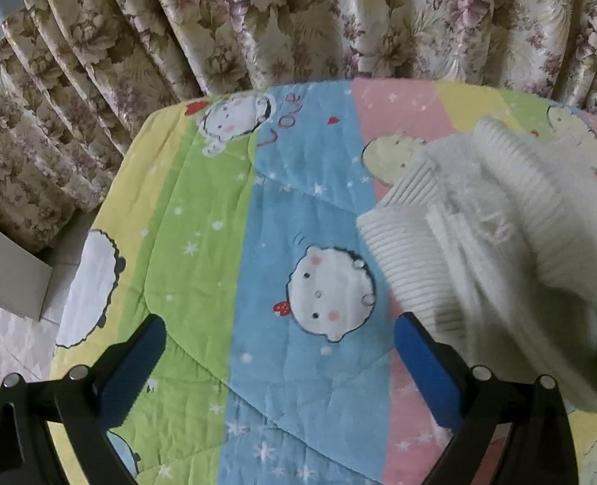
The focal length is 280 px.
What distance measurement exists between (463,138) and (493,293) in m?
0.181

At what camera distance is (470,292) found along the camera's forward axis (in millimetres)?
137

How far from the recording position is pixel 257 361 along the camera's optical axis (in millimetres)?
180

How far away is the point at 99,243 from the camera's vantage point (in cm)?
25.0

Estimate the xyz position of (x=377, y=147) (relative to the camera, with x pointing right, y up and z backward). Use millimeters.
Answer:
(80, 94, -260)

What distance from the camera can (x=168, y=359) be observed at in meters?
0.187

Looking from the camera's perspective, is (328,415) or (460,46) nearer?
(328,415)

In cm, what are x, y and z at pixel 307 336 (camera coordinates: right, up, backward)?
(0.7, -6.4, -18.5)

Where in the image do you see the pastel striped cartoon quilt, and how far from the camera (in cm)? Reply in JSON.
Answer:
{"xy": [196, 207], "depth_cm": 25.6}

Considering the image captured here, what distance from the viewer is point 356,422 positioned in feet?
0.493

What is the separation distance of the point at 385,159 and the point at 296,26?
1.325 ft

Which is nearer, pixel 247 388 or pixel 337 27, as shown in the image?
pixel 247 388

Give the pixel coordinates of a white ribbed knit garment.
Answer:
(504, 230)

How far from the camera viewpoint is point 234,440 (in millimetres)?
152

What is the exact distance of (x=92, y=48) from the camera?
0.343 meters

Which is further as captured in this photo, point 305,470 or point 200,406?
point 200,406

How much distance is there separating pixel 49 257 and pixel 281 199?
157.9cm

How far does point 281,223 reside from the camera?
0.764 ft

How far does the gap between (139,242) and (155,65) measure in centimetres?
47.7
